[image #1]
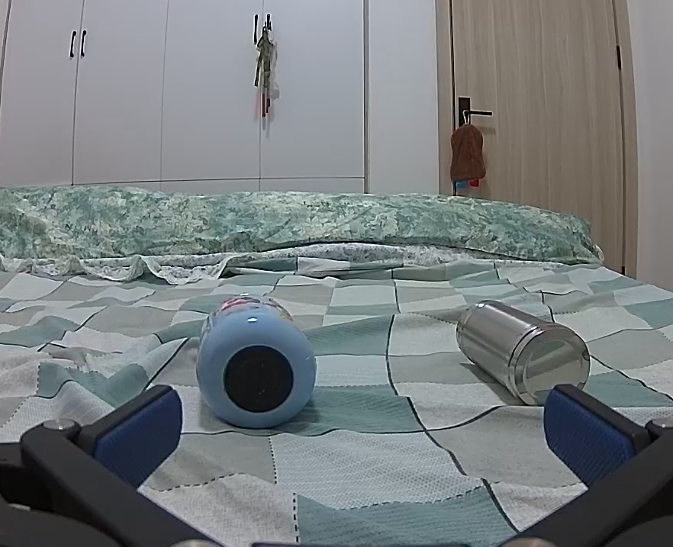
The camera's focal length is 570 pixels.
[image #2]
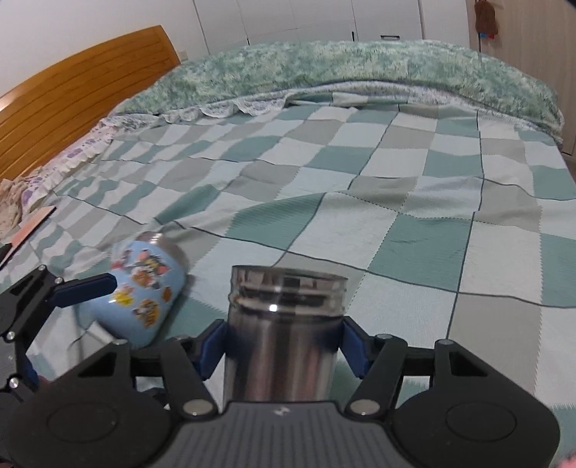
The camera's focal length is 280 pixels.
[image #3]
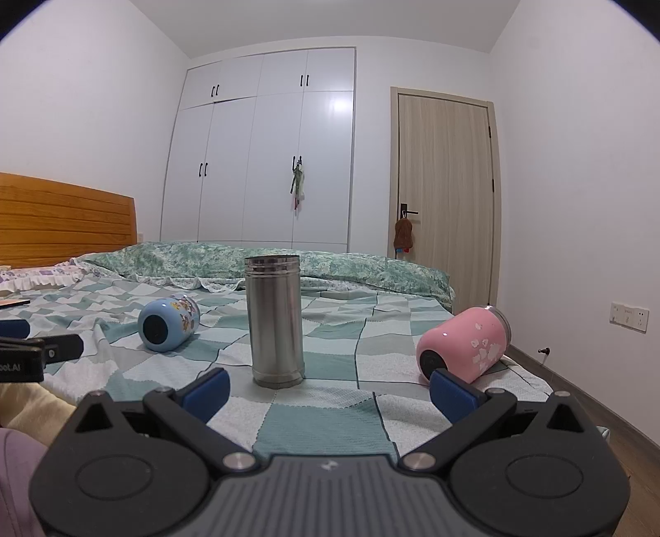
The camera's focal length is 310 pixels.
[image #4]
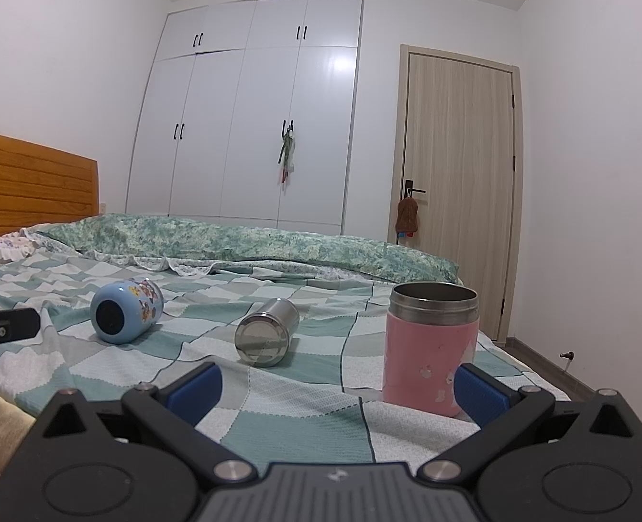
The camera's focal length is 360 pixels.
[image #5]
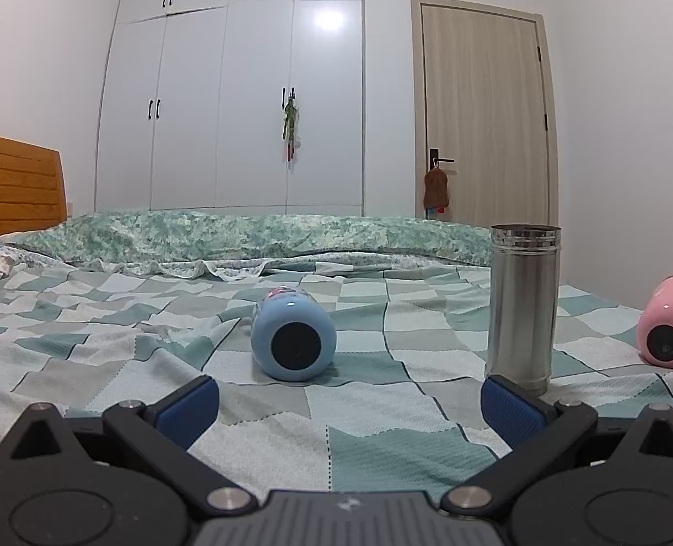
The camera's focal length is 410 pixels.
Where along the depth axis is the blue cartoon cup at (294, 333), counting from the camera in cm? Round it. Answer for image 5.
37
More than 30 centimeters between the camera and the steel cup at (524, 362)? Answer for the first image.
yes
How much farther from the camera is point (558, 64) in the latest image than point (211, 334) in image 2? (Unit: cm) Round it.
203
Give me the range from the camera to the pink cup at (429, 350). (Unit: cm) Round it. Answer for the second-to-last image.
26
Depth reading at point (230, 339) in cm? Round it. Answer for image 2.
12
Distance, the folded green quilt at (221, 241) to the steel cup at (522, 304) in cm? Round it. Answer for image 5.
104
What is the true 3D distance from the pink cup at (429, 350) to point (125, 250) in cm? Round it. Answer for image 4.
130
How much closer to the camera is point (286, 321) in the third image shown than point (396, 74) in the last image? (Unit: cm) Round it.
190
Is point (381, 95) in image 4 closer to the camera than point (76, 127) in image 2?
no
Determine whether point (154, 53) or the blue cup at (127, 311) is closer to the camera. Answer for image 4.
blue cup at (127, 311)
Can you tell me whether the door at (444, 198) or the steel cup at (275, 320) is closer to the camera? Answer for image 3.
steel cup
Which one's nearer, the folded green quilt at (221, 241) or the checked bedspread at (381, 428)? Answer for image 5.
checked bedspread
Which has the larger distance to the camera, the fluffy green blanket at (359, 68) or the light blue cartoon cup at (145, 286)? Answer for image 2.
fluffy green blanket
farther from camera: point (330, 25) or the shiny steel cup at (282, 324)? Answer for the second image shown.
point (330, 25)
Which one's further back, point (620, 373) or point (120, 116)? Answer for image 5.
point (120, 116)
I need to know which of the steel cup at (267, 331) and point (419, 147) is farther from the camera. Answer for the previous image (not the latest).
point (419, 147)
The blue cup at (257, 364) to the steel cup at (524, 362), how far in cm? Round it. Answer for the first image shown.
19
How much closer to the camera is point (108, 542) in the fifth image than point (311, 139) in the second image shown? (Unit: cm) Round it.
52
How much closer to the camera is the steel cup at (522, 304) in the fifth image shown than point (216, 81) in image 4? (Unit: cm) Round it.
209
